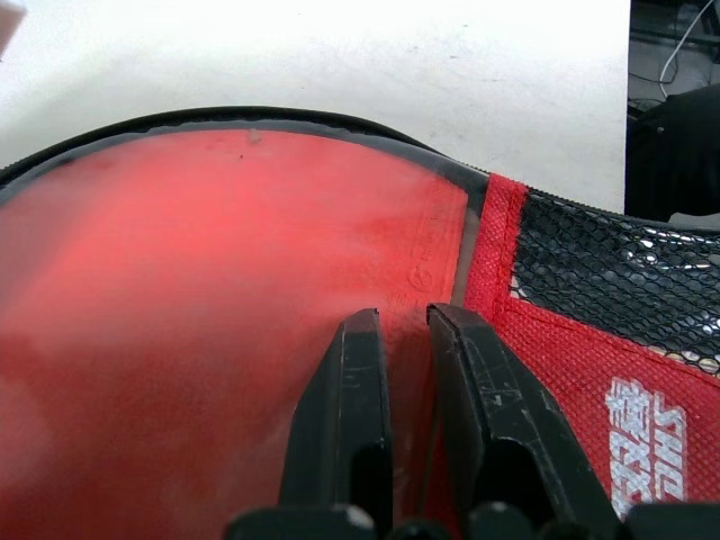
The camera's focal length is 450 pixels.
Depth of pixel (x=12, y=206) from the viewer in centimeters? Digits only.
Answer:
13.2
How far is pixel (x=484, y=151) from where the picture was taken in centimeters? Digits only.
Answer:
19.9
Estimate depth: pixel (x=412, y=173). Use centimeters. Digits only.
Answer:
13.7
How far does pixel (x=422, y=84) lie from the point of view of this shot in centimeters? Digits only.
Answer:
22.6
If you measured straight from pixel (x=59, y=444) to pixel (x=412, y=173) with a ruler, what would you get in centimeters? Digits only.
Answer:
11.4
Estimate the distance that separates pixel (x=95, y=451) and pixel (x=12, y=206). Use centimeters. Digits only.
Answer:
8.5
How far apart are pixel (x=484, y=151) and pixel (x=251, y=358) in real space, point to point in centimeters? Digits only.
Answer:
14.6
